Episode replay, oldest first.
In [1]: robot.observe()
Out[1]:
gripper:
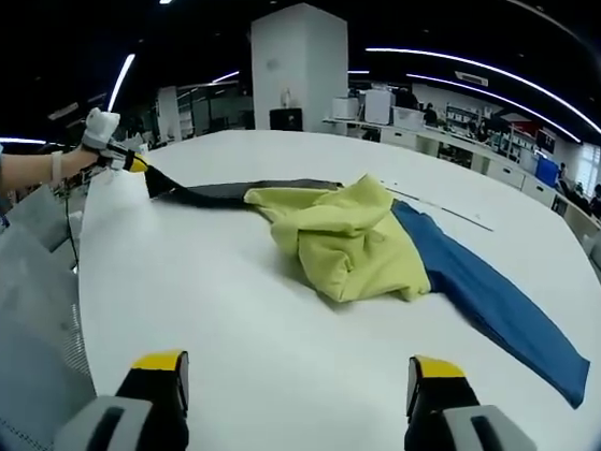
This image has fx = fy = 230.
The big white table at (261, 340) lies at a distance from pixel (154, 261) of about 19.5 centimetres.
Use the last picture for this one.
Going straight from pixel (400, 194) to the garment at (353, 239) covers 26.8 centimetres.
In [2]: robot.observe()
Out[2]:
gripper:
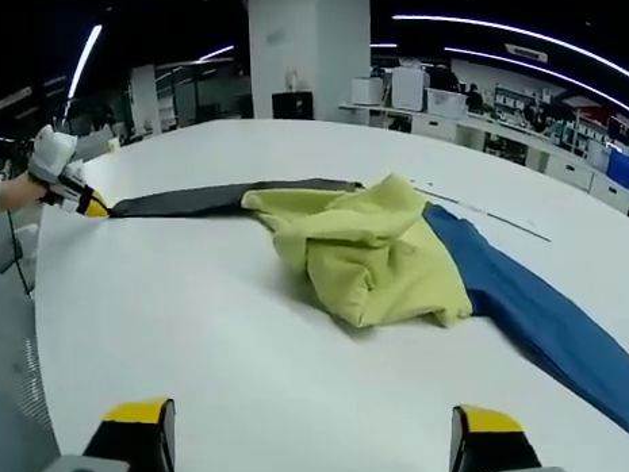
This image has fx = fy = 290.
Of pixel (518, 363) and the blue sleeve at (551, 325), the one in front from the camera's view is pixel (518, 363).
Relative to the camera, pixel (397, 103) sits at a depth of 224.5 centimetres.
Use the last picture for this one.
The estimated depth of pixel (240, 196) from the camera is 39.7 centimetres.
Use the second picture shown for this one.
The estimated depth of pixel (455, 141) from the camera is 200.0 centimetres.
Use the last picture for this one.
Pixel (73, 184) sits 36.0 centimetres from the camera.
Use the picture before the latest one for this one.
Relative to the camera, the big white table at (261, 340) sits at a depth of 16.5 centimetres.
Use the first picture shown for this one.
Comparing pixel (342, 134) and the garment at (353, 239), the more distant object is pixel (342, 134).
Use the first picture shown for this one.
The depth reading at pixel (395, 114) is 200.7 centimetres.
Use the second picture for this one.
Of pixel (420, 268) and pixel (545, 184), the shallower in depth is pixel (420, 268).
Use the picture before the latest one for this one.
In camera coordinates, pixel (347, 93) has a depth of 298.2 centimetres.
